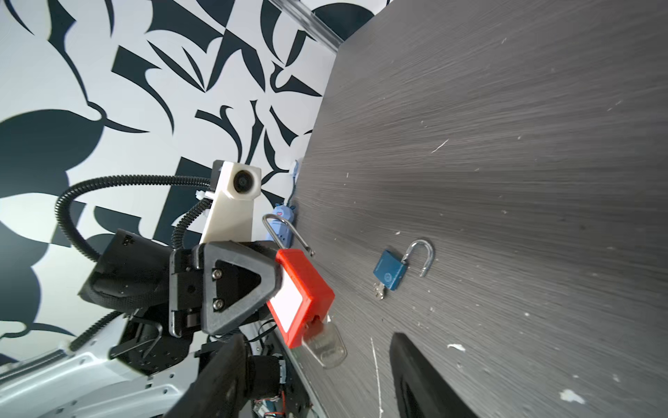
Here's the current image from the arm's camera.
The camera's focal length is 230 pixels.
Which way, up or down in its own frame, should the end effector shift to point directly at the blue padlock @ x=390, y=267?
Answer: down
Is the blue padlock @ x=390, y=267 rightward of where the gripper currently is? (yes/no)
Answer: yes
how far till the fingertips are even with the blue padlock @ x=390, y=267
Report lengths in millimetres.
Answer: ~171 millimeters
